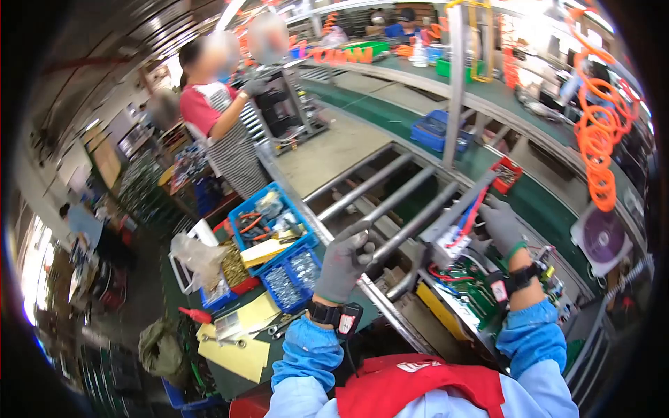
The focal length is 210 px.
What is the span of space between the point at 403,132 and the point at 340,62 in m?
0.558

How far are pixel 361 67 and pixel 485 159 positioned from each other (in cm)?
87.3

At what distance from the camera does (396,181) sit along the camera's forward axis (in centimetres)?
197.2

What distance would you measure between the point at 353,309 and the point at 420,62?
1094 millimetres

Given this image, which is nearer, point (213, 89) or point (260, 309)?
point (260, 309)

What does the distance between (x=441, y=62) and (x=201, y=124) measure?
114.2 cm

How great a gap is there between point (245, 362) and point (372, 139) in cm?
124.3

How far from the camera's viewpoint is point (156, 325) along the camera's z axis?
76.8 cm

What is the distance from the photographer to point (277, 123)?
1215 mm

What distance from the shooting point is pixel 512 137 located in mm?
1455

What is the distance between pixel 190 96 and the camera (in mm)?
760

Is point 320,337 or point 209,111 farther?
point 209,111

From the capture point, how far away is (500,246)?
11.89 inches

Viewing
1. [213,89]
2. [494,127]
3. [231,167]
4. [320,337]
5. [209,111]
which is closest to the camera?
[320,337]

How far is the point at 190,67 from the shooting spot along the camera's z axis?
795 millimetres

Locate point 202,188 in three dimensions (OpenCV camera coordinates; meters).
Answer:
(-1.305, -0.152, 1.782)

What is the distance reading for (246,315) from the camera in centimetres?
66.0

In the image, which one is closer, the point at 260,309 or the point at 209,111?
the point at 260,309

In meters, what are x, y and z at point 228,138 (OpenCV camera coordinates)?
(-0.617, -0.381, 1.076)

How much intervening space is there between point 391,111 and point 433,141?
49.3 cm

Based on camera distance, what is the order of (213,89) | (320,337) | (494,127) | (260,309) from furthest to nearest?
(494,127)
(213,89)
(260,309)
(320,337)

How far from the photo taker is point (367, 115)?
1.380 metres

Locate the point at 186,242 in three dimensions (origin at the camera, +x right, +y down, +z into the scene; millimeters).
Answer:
(-502, 126, 580)
